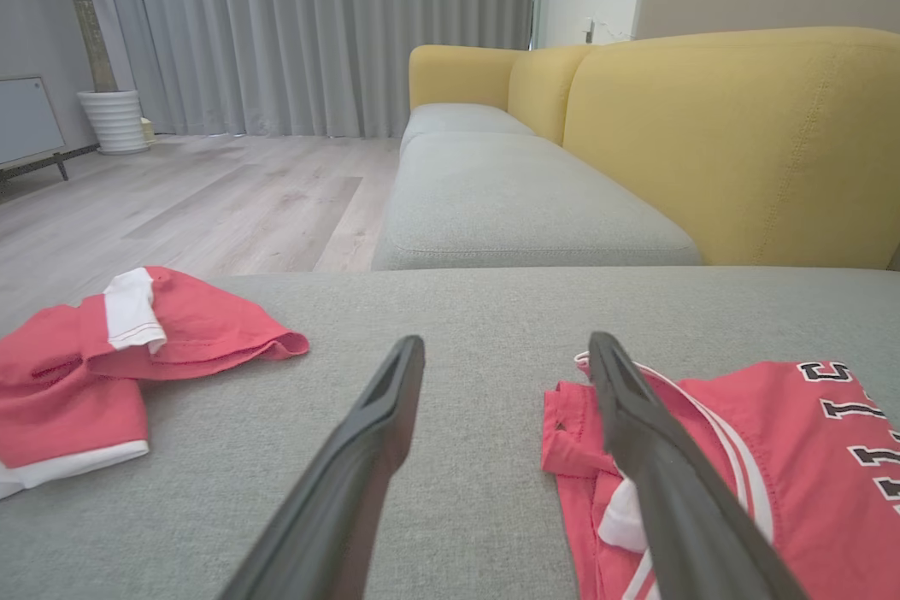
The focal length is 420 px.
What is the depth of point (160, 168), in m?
2.30
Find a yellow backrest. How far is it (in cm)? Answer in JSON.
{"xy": [771, 131], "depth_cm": 62.5}
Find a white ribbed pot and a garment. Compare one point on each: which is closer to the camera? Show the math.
White ribbed pot: pixel (114, 114), depth ~ 249.9 cm
Garment: pixel (49, 404), depth ~ 22.7 cm
Depths: 22.7 < 249.9
Closer: garment
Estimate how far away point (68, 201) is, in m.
1.77
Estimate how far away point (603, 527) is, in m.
0.20
